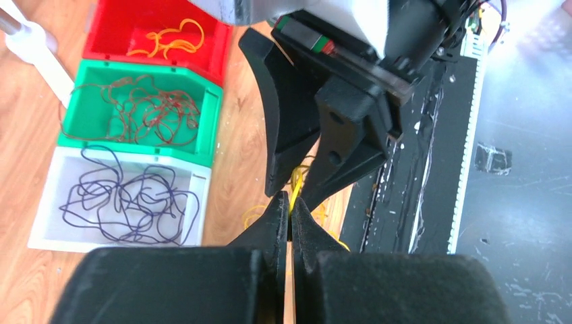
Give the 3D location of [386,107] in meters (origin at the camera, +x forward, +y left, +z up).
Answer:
(0.125, -0.041, 0.025)

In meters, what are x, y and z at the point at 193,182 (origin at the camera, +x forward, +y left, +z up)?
(0.383, 0.129, -0.023)

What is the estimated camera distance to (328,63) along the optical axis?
11.7cm

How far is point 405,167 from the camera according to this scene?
44.6 cm

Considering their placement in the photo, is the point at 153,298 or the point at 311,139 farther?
the point at 311,139

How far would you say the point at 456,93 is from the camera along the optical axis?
47.7 cm

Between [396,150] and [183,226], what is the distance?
32.8 centimetres

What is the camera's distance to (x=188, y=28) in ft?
1.533

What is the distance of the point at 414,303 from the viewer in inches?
1.23

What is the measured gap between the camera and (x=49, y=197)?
0.337 m

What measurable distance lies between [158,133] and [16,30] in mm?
249

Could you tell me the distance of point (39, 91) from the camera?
0.449 metres

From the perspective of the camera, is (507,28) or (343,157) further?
(507,28)

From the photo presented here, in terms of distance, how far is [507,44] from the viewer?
504mm

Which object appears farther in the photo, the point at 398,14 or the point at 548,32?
the point at 548,32

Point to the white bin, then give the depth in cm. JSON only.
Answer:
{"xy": [44, 202], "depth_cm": 33.7}

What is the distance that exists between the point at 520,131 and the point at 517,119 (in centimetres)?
2.2

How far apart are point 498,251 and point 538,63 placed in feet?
1.099
